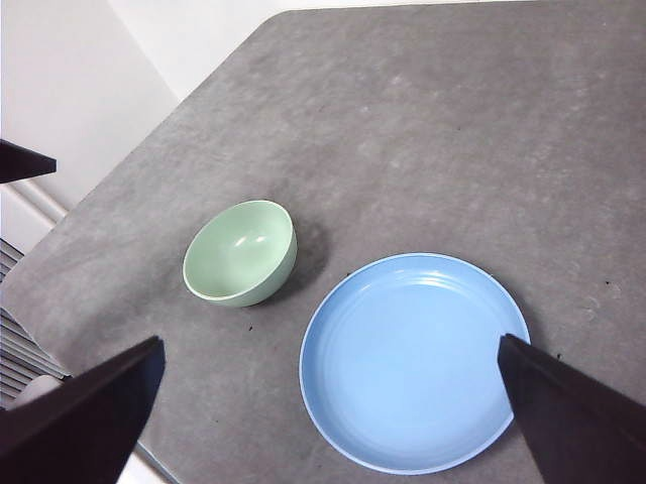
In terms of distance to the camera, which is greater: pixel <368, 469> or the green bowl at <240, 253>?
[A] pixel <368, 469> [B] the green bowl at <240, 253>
B
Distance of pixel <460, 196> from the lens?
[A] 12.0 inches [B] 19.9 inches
B
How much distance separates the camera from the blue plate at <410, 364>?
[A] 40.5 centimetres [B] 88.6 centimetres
A
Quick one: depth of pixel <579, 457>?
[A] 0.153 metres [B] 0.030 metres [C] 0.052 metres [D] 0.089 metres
D
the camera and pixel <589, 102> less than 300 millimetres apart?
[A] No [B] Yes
A
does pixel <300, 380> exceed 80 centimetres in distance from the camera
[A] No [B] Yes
A
